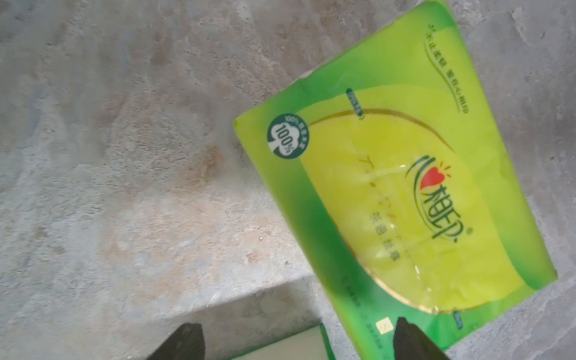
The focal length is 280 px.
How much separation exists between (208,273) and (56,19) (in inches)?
5.98

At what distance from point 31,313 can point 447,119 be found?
24.1 centimetres

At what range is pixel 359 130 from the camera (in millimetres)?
112

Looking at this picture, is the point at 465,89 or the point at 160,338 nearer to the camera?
the point at 465,89

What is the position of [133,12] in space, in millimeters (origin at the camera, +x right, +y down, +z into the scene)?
(-82, -84, 151)

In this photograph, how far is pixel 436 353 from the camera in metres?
0.073

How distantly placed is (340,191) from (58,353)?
0.191m

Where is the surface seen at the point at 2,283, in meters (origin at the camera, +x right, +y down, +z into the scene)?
(-0.160, 0.054, 0.166)

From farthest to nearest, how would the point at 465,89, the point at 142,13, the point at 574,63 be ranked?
the point at 574,63, the point at 142,13, the point at 465,89

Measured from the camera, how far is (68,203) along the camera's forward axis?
0.162m

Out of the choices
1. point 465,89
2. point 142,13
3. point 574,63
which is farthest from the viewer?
point 574,63

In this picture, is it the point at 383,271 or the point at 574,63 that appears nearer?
the point at 383,271

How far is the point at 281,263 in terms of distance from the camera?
0.175 meters

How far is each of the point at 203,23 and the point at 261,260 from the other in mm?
132

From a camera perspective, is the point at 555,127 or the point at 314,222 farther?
the point at 555,127

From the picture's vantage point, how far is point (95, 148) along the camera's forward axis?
159 mm

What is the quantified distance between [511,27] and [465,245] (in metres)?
0.140

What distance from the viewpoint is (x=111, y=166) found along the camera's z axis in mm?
161

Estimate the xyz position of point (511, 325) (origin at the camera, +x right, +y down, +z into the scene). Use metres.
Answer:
(0.162, 0.098, 0.195)

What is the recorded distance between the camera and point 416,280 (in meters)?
0.120

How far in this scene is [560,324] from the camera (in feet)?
0.651

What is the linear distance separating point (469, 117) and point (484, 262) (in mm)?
61

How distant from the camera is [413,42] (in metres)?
0.109
